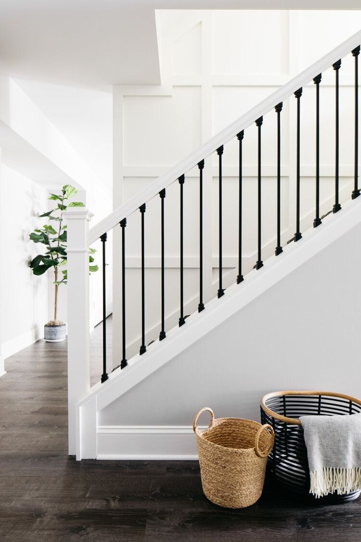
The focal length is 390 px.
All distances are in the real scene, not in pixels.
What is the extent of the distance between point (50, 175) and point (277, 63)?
3.04 metres

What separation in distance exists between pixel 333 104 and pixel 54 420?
9.98 feet

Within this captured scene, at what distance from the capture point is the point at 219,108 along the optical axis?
307 centimetres

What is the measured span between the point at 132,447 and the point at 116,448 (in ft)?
0.27

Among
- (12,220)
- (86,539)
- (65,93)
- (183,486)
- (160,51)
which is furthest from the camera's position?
(12,220)

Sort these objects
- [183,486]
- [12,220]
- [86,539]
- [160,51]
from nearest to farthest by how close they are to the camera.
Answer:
[86,539] → [183,486] → [160,51] → [12,220]

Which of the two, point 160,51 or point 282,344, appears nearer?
point 282,344

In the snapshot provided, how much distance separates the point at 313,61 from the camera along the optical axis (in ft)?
10.00

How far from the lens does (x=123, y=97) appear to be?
305 centimetres

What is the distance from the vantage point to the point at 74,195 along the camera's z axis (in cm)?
534

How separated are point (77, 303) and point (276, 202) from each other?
1.83 meters

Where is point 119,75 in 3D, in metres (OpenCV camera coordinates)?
(-0.45, -1.44, 2.90)

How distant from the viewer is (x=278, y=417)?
1.69m

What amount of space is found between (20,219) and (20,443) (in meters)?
3.24

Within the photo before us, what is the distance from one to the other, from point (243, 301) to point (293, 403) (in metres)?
0.59

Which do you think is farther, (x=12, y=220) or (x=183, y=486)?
(x=12, y=220)

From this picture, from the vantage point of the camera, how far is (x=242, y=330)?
78.3 inches

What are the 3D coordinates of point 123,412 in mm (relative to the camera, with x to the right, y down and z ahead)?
(-291, 725, 2027)

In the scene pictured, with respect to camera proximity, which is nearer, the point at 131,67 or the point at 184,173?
the point at 184,173

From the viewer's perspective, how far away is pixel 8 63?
2.80m

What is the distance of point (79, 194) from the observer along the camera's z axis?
577 cm

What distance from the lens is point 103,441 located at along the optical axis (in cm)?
201

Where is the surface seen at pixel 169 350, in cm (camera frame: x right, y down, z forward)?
(-6, 40, 197)
